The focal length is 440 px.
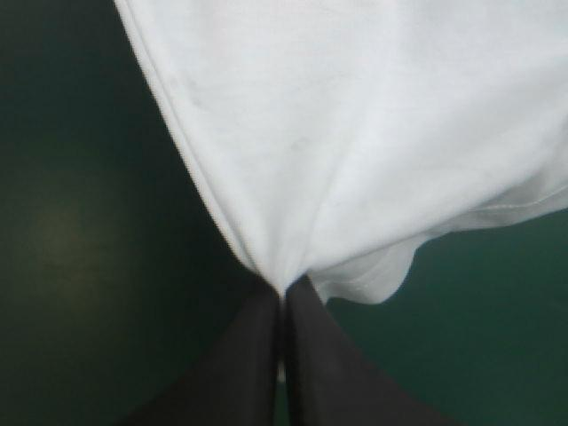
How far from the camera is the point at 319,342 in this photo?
8.3 cm

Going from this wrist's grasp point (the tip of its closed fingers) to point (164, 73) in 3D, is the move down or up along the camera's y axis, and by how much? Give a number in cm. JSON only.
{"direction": "up", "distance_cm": 7.3}

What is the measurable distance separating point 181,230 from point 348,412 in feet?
0.40

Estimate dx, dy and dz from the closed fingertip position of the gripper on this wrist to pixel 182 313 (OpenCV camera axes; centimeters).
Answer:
(-4.1, 1.7, 5.5)

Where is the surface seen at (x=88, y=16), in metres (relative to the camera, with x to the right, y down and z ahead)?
(-0.070, -0.064, 0.161)

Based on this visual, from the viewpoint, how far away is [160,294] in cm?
17.4

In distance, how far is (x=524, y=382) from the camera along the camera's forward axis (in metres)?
0.19

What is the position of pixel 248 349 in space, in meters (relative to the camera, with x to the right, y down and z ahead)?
(-0.006, 0.029, 0.080)

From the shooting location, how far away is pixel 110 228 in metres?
0.17

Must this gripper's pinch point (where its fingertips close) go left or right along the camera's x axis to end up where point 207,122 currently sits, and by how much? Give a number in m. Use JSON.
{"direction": "left", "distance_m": 0.028}

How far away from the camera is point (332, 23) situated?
16.9cm

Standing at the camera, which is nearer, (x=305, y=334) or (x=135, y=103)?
(x=305, y=334)

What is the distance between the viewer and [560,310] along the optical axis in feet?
0.62

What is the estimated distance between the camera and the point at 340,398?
0.213ft

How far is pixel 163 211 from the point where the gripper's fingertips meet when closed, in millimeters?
73

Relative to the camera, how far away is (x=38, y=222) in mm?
168

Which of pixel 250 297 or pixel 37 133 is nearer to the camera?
pixel 250 297

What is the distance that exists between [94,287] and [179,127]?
7.3 centimetres

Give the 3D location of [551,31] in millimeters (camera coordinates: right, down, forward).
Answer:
(110, -65, 179)

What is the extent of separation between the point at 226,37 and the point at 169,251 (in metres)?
0.08

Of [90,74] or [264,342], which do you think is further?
[90,74]

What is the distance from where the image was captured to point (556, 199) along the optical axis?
180 mm

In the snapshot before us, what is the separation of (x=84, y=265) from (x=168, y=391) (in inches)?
4.66

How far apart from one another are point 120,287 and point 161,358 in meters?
0.03

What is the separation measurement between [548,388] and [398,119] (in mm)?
138
